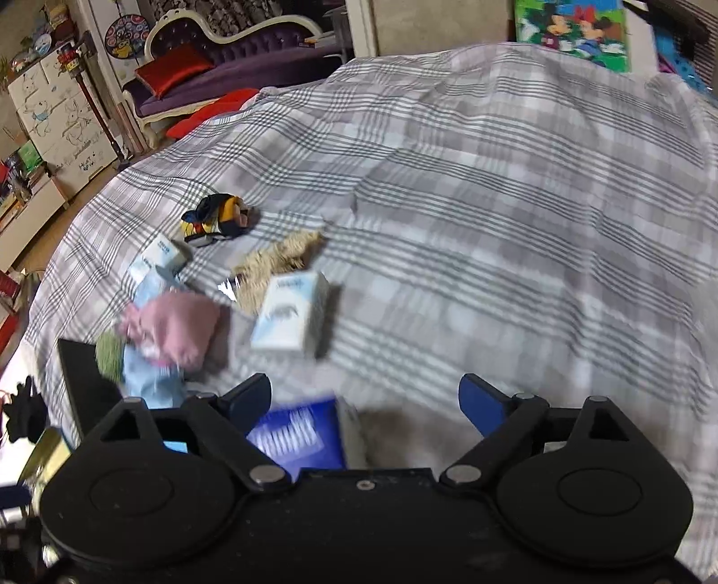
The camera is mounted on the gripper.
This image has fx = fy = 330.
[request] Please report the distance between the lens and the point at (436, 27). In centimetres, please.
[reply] 56.0 centimetres or so.
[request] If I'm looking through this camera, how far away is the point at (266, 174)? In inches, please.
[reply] It's 18.1 inches away.
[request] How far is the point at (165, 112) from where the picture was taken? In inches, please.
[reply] Looks like 57.8 inches.
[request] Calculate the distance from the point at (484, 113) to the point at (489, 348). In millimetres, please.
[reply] 338 millimetres
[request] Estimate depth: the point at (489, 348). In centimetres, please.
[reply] Roughly 24.8 centimetres.
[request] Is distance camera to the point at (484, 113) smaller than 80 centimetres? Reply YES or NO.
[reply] YES
